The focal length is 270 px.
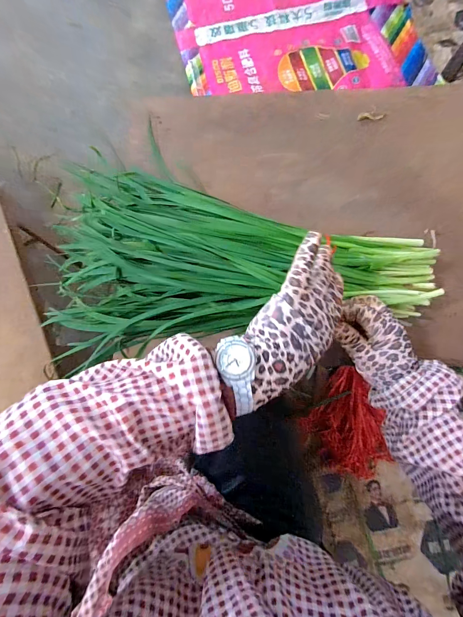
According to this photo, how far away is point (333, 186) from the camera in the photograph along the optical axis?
1.445ft

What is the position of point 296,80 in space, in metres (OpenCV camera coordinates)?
(0.225, -0.791, 0.941)

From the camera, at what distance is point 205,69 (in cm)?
97.1

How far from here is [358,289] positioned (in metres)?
0.347

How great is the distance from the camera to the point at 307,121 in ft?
1.502

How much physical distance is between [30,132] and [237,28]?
830 millimetres

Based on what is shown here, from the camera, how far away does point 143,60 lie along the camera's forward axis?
1003 millimetres

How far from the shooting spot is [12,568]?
6.17 inches

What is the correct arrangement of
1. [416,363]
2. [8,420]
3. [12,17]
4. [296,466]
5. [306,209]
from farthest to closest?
[12,17] > [296,466] > [306,209] > [416,363] > [8,420]

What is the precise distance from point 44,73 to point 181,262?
1049mm

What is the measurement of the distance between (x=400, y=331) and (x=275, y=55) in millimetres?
1142

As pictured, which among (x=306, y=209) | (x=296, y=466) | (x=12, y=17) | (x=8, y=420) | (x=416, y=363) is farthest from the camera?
(x=12, y=17)

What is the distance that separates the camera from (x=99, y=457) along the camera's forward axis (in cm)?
19.0

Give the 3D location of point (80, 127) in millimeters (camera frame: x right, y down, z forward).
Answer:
(-518, -621, 931)

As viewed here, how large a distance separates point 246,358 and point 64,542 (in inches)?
6.59

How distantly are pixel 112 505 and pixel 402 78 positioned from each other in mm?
1411

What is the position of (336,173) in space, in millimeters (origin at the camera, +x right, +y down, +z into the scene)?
(171, -220, 443)

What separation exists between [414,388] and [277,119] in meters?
0.457

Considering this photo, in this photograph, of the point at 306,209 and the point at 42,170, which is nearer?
the point at 306,209

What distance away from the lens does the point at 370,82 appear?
0.933 m

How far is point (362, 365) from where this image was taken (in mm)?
308

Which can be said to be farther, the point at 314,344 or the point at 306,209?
the point at 306,209

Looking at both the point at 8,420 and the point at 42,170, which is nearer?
the point at 8,420
